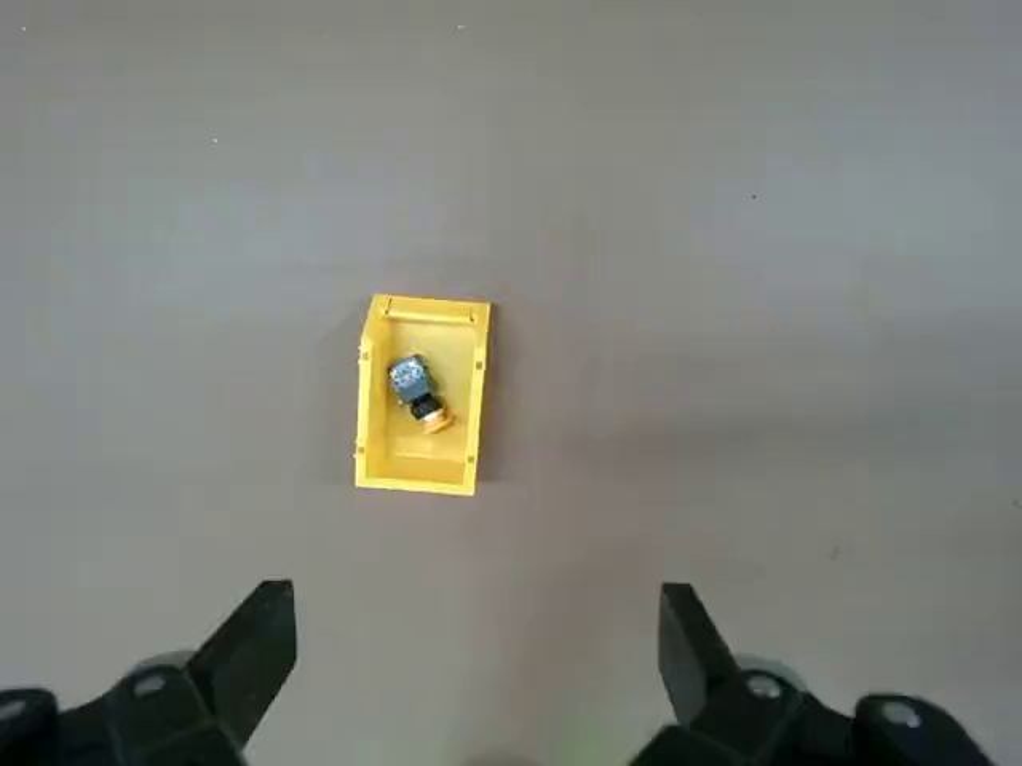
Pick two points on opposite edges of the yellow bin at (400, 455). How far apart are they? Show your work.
Actual size ~ 18.4 cm
Opposite edges: (412, 491), (427, 298)
Size in pixels = sqrt((427 - 412)**2 + (491 - 298)**2) = 194 px
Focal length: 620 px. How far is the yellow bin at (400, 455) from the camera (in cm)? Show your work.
Distance from the camera = focal length * actual size / size in pixels = 620 * 18.4 / 194 = 58.8 cm
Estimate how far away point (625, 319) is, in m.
0.64
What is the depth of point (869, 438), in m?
0.66
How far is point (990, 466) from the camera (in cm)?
66.8
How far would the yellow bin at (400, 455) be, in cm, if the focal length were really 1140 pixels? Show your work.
Distance from the camera = focal length * actual size / size in pixels = 1140 * 18.4 / 194 = 108.1 cm
